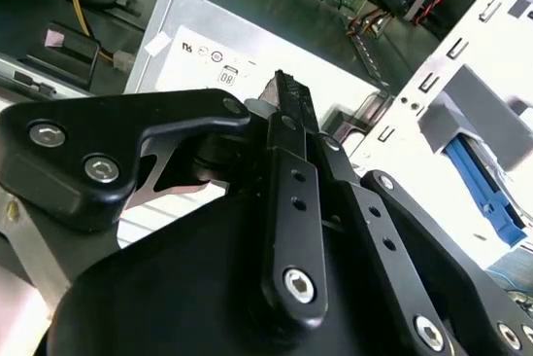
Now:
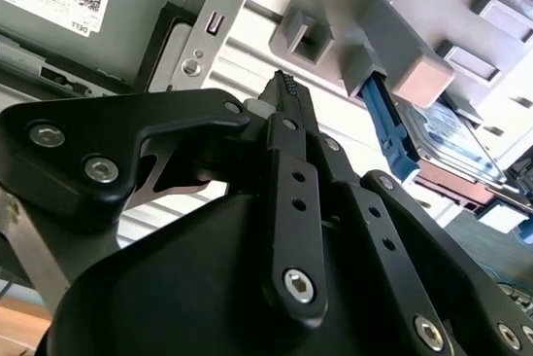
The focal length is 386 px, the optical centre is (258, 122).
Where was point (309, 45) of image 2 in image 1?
hidden
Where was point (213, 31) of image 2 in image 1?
[382, 139]
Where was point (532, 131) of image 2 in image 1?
out of view
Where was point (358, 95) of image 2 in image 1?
[443, 153]
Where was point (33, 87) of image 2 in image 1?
hidden
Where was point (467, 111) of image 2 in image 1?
out of view
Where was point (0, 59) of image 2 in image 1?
hidden
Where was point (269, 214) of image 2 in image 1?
on the gripper
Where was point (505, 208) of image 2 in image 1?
out of view
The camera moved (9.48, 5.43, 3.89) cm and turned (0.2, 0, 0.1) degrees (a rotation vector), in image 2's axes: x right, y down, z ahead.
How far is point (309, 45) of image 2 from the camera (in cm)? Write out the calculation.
In image 1: hidden, so can't triangulate
Depth ≈ 34.0 cm
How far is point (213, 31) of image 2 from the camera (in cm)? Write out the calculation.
In image 1: (382, 139)
Lens distortion: small
With the camera's turn undone = (382, 139) rotated by (-0.2, 0, -0.1) degrees = (382, 140)
Shift in x = 382 - 213 = 169 px
Pixels from centre = 382 - 258 = 124 px
Depth = (focal length * move right - pixels from centre * move ahead) / shift = (386 * 9.48 - 124 * 3.89) / 169 = (3659.28 - 482.36) / 169 = 3176.92 / 169 = 18.8 cm
